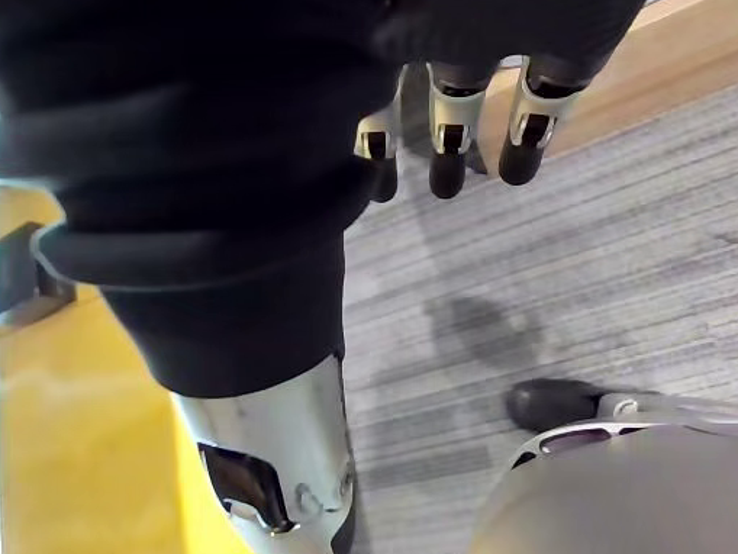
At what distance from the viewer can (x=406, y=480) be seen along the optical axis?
60.4cm

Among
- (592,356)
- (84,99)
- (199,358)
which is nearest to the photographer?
(84,99)

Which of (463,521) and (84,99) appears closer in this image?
(84,99)

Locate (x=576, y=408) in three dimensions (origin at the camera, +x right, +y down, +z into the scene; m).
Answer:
(0.261, 0.165, 0.545)

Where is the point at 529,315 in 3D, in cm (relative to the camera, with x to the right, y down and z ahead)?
(21.7, 5.2, 58.9)

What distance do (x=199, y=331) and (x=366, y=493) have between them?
1.987ft

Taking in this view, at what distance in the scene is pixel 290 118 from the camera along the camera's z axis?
70 millimetres

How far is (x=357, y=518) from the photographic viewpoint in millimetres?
620

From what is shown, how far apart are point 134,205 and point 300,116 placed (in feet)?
0.105

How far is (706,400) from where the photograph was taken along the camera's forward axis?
1.641 feet

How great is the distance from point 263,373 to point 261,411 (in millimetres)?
12

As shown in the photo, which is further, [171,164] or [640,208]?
[640,208]

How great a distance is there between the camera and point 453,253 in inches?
25.38

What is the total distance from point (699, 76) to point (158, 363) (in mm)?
669

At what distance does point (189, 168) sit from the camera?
0.071 m

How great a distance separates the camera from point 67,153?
6.9 centimetres

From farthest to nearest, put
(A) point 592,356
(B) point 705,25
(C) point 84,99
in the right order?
(A) point 592,356 → (B) point 705,25 → (C) point 84,99

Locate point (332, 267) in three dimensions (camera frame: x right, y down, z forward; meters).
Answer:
(-0.008, -0.002, 0.101)

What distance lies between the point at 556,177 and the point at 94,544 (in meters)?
0.740

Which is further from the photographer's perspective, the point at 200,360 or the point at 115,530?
the point at 115,530

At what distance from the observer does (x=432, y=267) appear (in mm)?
652

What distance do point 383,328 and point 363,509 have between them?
259 mm

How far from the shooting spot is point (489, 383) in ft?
1.937
